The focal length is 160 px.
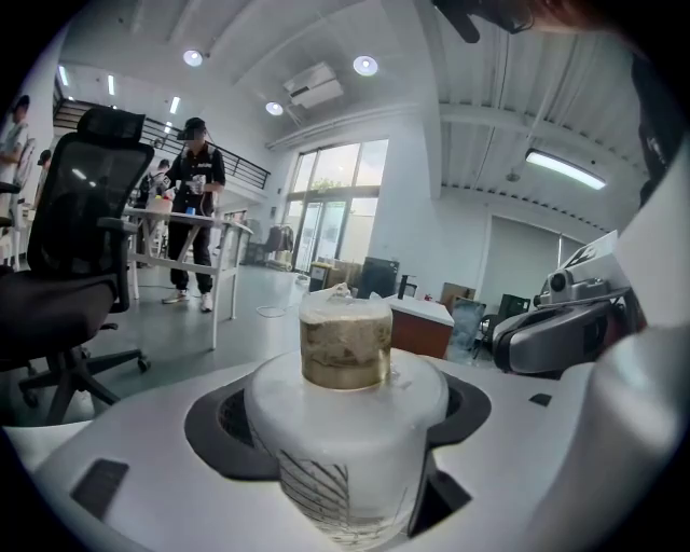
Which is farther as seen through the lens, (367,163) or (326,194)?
(326,194)

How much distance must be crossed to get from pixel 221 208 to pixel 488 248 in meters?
9.37

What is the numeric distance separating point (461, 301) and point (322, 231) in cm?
370.9

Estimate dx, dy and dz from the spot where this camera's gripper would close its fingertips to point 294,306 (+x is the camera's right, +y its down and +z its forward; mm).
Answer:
(-620, 310, 1849)

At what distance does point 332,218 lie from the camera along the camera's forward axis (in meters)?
4.30

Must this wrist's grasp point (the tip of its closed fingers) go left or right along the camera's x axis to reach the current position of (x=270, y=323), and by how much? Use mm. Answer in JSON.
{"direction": "left", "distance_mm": 660}

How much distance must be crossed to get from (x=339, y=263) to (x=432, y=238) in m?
2.06

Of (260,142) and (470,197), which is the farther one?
(260,142)

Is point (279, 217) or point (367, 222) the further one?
point (279, 217)

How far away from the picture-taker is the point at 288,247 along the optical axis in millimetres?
4754

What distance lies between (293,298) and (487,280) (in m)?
3.44

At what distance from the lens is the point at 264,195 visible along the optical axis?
5370 mm

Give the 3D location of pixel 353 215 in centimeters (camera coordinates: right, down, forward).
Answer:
(22.9, -160.1, 400.0)

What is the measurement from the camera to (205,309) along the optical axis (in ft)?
3.92

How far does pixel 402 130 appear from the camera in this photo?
307.4 cm

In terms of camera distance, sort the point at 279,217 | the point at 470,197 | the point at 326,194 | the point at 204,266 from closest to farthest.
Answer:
the point at 204,266, the point at 470,197, the point at 326,194, the point at 279,217

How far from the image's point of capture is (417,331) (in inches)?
32.55

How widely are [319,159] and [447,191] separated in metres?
4.08

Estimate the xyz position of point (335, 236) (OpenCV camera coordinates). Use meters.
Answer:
(-0.221, -1.090, 4.244)

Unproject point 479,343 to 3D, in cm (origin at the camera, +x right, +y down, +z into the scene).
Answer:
(232.3, 113.5, 221.3)

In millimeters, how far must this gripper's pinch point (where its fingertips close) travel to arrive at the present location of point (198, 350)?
1092

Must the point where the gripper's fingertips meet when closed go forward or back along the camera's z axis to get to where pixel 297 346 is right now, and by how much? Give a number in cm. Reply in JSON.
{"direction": "forward", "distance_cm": 98.7}

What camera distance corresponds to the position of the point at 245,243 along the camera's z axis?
15.493 ft

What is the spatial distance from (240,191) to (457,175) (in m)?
6.14

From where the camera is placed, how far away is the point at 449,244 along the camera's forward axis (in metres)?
2.77

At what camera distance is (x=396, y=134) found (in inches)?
124.65

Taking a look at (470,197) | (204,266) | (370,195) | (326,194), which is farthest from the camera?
(326,194)
